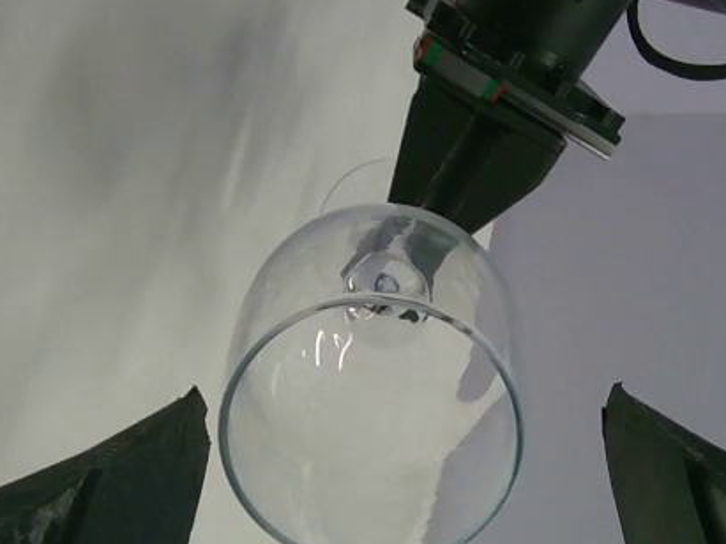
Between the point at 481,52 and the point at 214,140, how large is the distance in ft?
0.567

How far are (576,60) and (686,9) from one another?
0.462 metres

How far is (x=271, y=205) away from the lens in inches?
16.14

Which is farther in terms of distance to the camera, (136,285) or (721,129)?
(721,129)

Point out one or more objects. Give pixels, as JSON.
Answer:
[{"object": "bowl", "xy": [371, 428]}]

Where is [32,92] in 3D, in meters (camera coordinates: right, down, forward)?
(-0.123, -0.067, 0.278)

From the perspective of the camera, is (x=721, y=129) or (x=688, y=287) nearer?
(x=688, y=287)

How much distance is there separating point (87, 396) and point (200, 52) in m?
0.172

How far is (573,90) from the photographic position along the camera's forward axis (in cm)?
24.2

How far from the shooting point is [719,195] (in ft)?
2.303

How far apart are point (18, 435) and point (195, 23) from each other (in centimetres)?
20.3

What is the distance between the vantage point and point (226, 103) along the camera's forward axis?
1.223ft

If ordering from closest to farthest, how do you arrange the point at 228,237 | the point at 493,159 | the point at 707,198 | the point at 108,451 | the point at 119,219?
1. the point at 108,451
2. the point at 493,159
3. the point at 119,219
4. the point at 228,237
5. the point at 707,198

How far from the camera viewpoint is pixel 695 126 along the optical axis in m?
0.748

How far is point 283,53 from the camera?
1.357ft

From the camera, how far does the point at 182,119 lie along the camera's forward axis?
347 mm

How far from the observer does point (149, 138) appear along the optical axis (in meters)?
0.328

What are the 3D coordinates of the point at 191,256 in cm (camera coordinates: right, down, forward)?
(-8.4, -0.7, 35.5)
